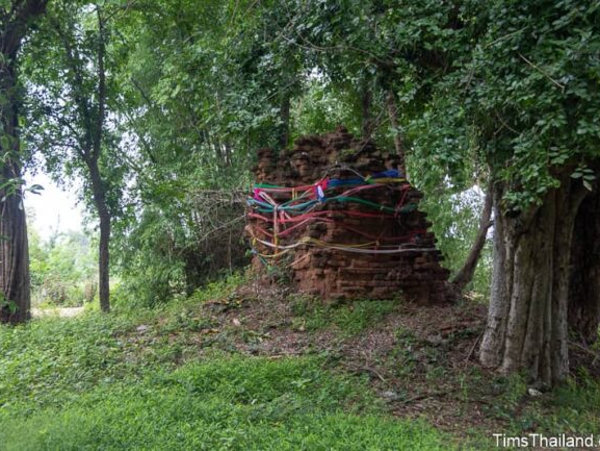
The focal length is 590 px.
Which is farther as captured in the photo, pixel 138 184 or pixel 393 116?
pixel 138 184

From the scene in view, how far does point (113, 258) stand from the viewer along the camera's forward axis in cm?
1290

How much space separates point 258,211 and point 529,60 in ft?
16.0

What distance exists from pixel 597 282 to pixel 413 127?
364 cm

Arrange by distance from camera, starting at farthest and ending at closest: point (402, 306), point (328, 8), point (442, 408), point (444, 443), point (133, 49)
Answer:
point (133, 49), point (402, 306), point (328, 8), point (442, 408), point (444, 443)

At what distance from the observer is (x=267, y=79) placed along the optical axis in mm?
6511

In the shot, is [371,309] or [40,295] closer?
[371,309]

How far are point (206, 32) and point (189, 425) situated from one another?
528cm

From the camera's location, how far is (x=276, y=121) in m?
6.36

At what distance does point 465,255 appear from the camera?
12.6 metres

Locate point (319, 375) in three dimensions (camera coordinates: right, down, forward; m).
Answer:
(0.18, 1.33, 5.27)

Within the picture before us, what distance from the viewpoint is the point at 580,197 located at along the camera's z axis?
542 cm

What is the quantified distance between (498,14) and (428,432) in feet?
10.4

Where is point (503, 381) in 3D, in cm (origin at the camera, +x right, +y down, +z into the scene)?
(183, 140, 534)

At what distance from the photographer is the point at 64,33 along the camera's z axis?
9404mm

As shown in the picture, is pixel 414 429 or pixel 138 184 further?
pixel 138 184

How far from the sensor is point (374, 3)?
603cm

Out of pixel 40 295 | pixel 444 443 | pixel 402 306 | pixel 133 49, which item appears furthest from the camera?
pixel 40 295

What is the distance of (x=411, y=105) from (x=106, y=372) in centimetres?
399

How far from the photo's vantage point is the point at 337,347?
6.04 m

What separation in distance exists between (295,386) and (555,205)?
285 centimetres

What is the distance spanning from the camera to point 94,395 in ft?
15.6

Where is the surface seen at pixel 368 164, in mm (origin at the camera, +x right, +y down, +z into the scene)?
(855, -764, 7389)
